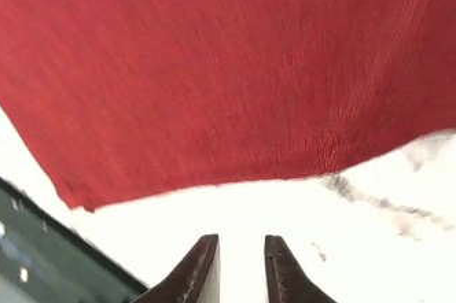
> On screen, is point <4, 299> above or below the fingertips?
below
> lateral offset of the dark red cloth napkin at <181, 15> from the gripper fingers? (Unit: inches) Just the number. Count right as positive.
-0.9
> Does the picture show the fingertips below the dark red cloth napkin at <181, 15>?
yes
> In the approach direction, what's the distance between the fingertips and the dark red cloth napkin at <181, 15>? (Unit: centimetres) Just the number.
8.3
